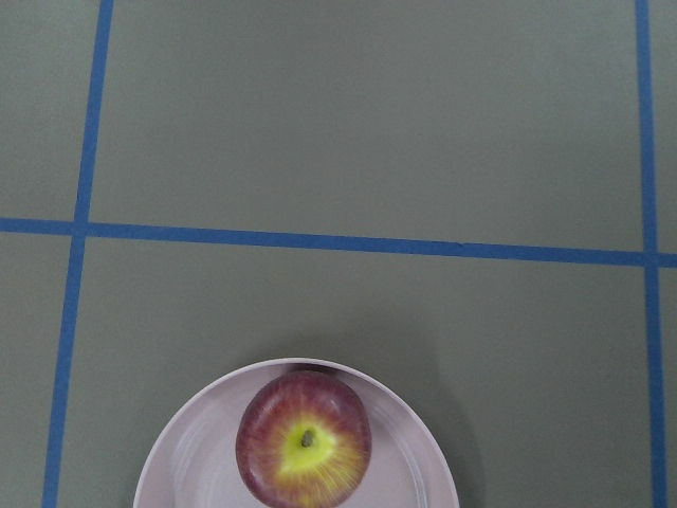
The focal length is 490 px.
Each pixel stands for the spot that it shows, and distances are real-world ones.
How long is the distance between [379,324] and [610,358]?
0.16 m

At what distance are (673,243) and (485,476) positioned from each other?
20.9 cm

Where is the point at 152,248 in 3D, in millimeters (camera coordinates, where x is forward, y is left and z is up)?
(347, 131, 6)

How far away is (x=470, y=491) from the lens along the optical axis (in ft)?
1.07

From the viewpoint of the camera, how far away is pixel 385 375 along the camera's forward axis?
1.103ft

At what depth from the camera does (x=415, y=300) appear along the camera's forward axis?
1.121 ft

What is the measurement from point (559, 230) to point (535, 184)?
0.04m

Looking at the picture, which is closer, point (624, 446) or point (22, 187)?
point (624, 446)

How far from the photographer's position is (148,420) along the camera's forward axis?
1.098 ft

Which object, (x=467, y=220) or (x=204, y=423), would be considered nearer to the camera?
(x=204, y=423)

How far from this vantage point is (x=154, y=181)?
0.35 meters

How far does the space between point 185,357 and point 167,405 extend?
35 mm

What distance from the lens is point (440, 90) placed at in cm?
35.8

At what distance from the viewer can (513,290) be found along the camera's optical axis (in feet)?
1.12

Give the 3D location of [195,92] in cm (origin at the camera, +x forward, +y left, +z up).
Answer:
(35.9, 10.5, 11.9)

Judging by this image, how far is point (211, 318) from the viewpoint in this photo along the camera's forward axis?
341 millimetres

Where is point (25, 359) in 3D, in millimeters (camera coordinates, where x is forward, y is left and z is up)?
(339, 217, -72)

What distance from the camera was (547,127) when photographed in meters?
0.35

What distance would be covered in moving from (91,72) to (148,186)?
0.321ft

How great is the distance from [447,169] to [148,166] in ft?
0.70
